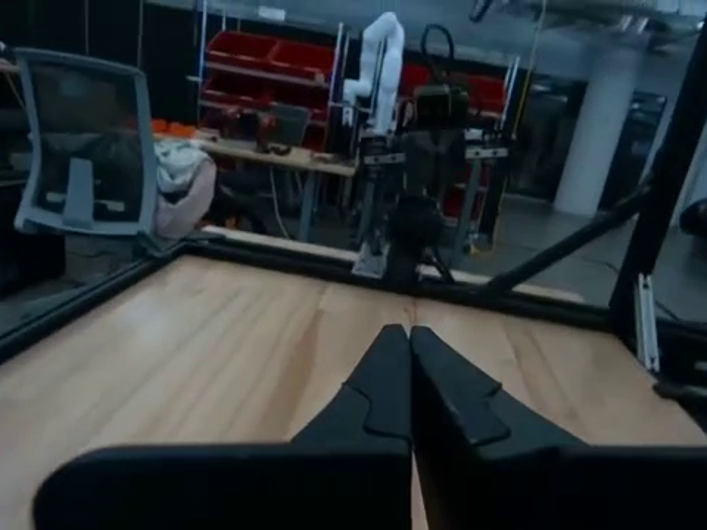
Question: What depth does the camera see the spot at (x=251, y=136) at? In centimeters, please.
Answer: about 330.9 centimeters

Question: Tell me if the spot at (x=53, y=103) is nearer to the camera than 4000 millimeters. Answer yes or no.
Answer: yes

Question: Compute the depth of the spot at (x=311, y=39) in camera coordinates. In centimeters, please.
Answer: about 406.2 centimeters

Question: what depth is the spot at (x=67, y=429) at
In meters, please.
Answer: about 0.388 meters

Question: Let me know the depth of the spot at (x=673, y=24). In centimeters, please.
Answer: about 452.3 centimeters

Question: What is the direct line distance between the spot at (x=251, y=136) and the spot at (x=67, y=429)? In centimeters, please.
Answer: about 312.7 centimeters

